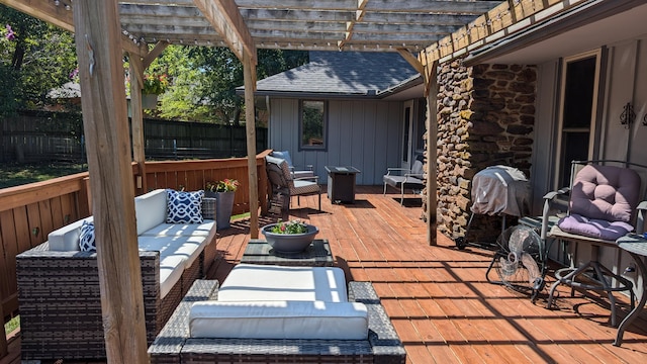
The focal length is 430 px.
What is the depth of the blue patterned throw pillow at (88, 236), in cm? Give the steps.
Opposite edges: (86, 220), (87, 252)
Physical span ≈ 19.9 cm
Span in the image = √((87 − 86)² + (252 − 220)²) = 32 px
Depth = focal length × physical span / span in the image = 430 × 19.9 / 32 = 267.4 cm
